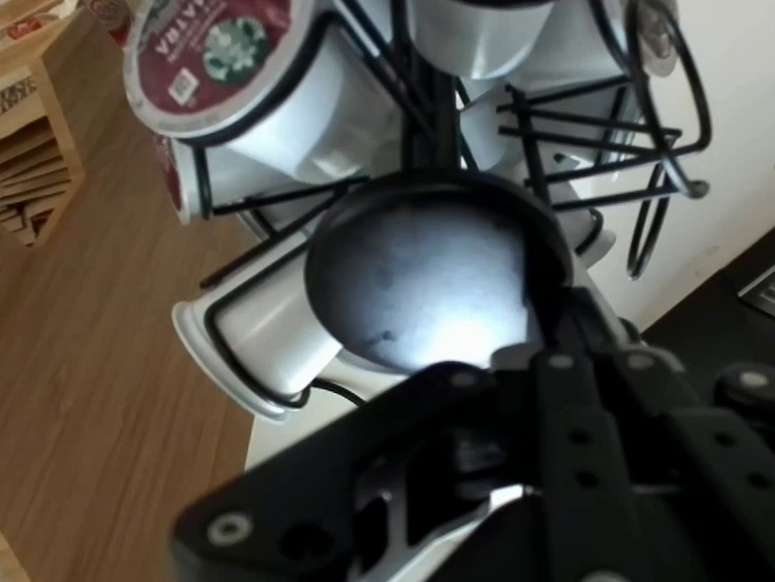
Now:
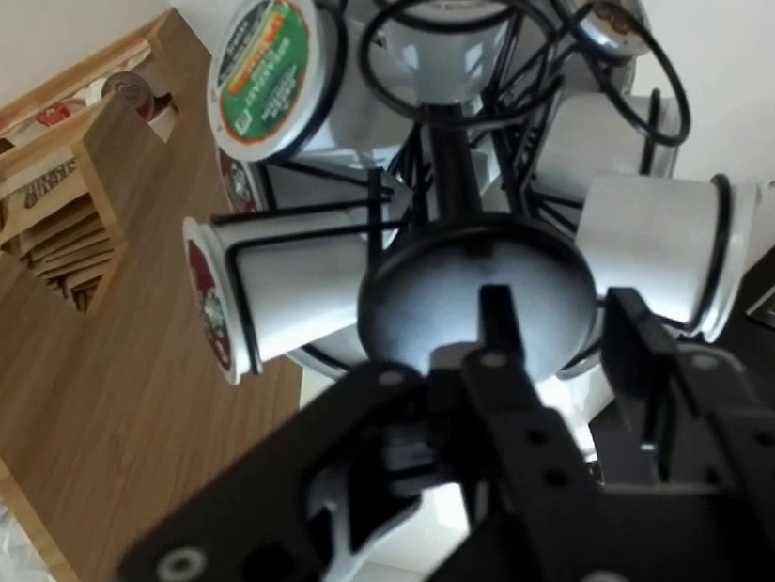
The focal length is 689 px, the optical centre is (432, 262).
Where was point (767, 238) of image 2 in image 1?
[769, 218]
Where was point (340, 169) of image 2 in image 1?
moved
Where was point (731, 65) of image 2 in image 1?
[749, 34]
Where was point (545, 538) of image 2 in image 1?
on the gripper
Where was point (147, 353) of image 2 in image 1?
[98, 293]
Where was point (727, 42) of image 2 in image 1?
[748, 9]
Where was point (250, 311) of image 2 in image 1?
moved
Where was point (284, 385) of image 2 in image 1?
hidden
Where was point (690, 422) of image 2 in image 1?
on the gripper
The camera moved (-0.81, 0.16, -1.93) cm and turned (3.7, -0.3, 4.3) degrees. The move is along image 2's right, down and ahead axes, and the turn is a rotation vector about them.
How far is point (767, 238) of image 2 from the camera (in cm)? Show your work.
In image 1: (769, 218)
Lens distortion: small
With the camera's turn undone = (769, 218) rotated by (-3.7, 0.3, -4.3) degrees = (770, 237)
Disparity in x = 770 - 767 = 3 px, too small to triangulate
Depth by eye ≈ 62.3 cm
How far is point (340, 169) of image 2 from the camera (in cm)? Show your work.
In image 1: it moved, so can't triangulate
Depth by eye ≈ 19.9 cm
